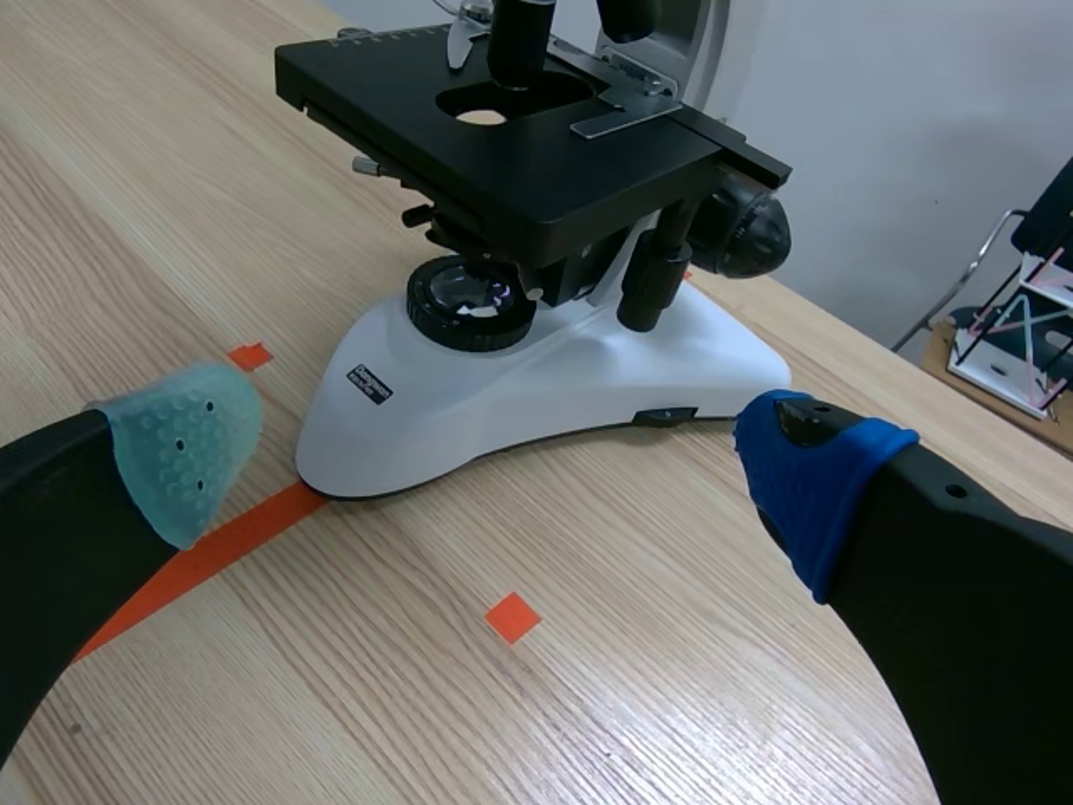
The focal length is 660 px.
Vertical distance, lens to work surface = 11.4 in
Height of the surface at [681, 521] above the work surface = 0.0 in
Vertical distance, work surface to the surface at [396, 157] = 7.1 in
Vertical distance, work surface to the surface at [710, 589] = 0.0 in
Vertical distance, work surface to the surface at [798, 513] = 8.5 in
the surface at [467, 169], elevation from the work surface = 7.4 in
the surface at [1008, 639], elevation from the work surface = 9.3 in
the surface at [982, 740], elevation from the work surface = 8.9 in
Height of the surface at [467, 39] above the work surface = 7.5 in
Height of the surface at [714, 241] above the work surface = 5.1 in
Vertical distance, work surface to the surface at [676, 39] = 8.1 in
